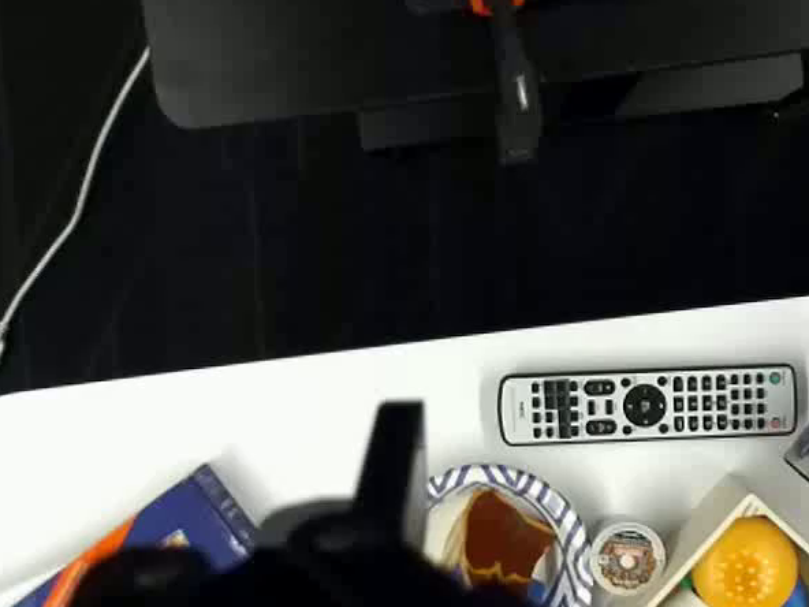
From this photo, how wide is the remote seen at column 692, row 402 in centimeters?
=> I'd put it at 4.7 cm.
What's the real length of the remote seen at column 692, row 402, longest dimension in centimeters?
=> It's about 20.0 cm long.
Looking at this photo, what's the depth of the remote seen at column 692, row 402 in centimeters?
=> The camera is 67.6 cm from the remote seen at column 692, row 402.
